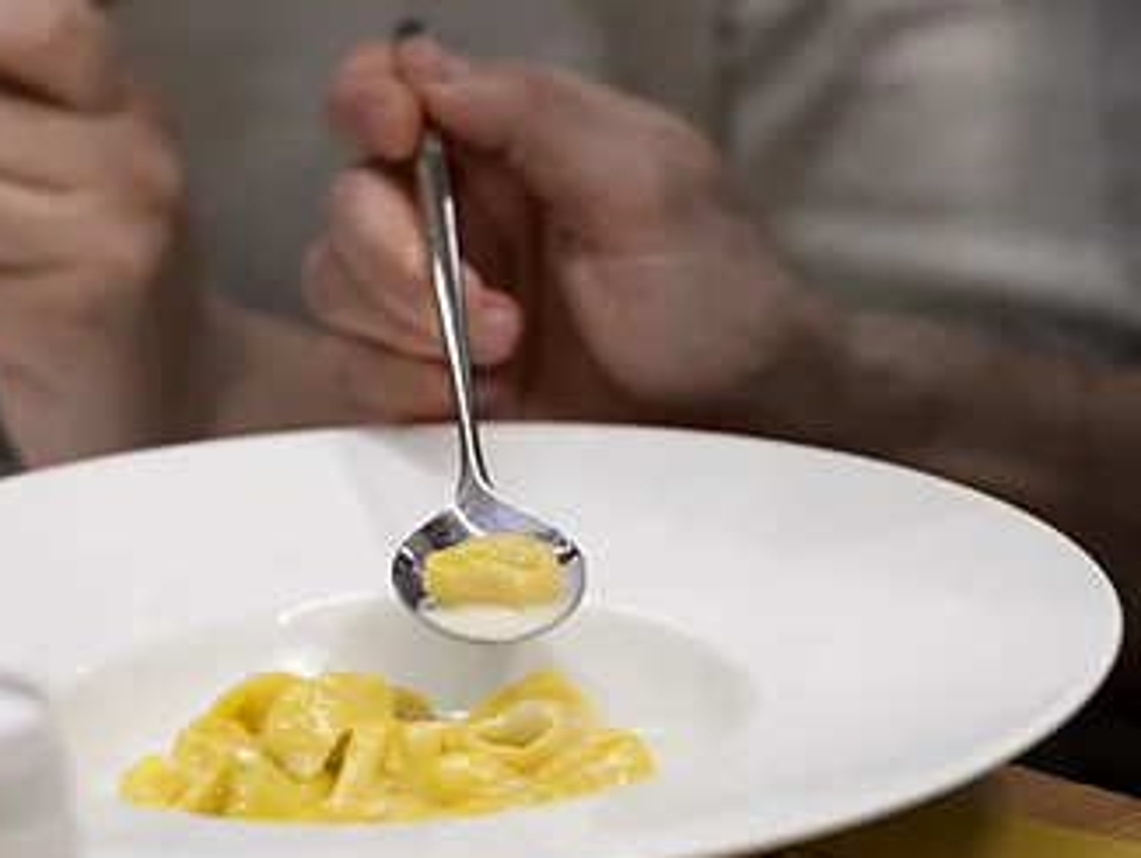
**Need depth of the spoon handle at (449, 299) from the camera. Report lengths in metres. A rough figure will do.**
0.71 m

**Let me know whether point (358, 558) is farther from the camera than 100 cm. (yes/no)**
no

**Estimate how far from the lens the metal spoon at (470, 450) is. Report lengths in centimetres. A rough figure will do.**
68 cm

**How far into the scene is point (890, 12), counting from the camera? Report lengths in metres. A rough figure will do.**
0.82 m

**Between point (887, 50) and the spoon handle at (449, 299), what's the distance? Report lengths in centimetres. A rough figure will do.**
18 cm

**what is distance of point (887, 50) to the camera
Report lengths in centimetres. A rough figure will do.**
82 cm

